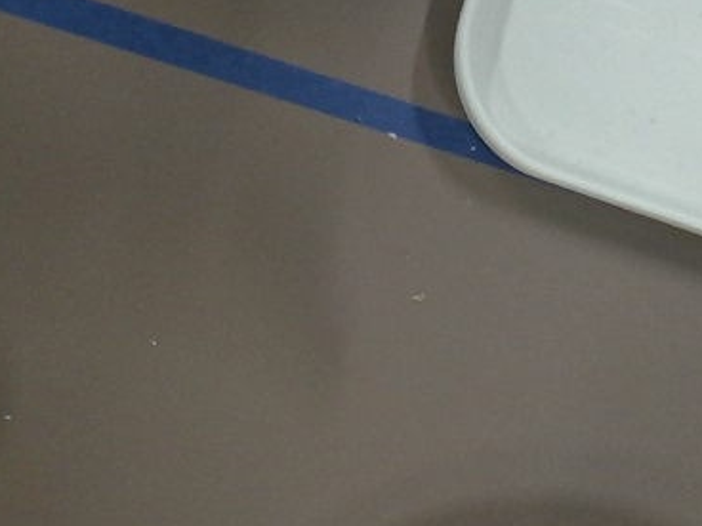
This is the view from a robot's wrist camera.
Query: What is the distance between the camera and the spot at pixel x=199, y=488?
Result: About 23.8 centimeters
Query: how far the spot at pixel x=18, y=40 from the spot at pixel x=61, y=153
Result: About 3.0 centimeters
Query: i need the depth for the spot at pixel x=569, y=4
Result: About 25.9 centimeters
Query: How far does the camera sit from the spot at pixel x=61, y=153?
Result: About 23.5 centimeters
Query: What's the depth of the spot at pixel x=18, y=40 in this frame?
Result: About 23.4 centimeters
